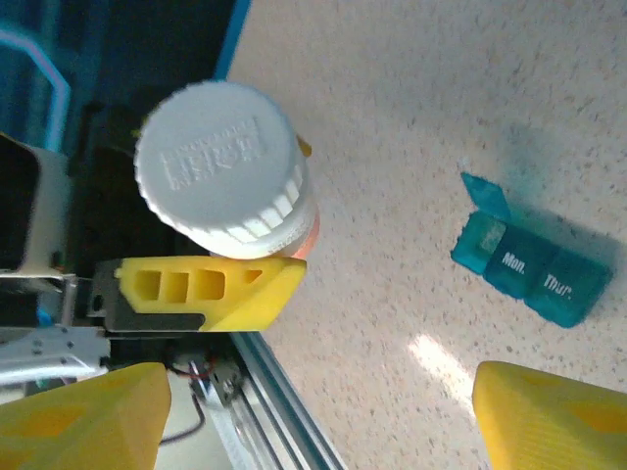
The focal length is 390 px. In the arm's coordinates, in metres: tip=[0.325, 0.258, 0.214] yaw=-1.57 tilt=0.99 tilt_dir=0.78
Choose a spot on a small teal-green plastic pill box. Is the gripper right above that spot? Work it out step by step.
Small teal-green plastic pill box: at (529, 258)
Spot straight below the gripper: (570, 335)
Error right in the picture ~ -0.011 m
Error up in the picture ~ 0.046 m
Picture right, in the arm's axes = (cos(yaw), sin(yaw)) = (cos(-1.57), sin(-1.57)) = (0.001, -1.000)
Picture up, in the arm's axes = (-sin(yaw), cos(yaw)) = (1.000, 0.001)
Move = error right * picture right + error up * picture up = -0.011 * (0.001, -1.000) + 0.046 * (1.000, 0.001) = (0.046, 0.011) m
Goal = tip + move = (0.325, 0.258) + (0.046, 0.011) = (0.371, 0.269) m
Length of the move = sqrt(0.046**2 + 0.011**2) = 0.047 m
Lined up (within 0.02 m)? 0.047 >= 0.02, so no
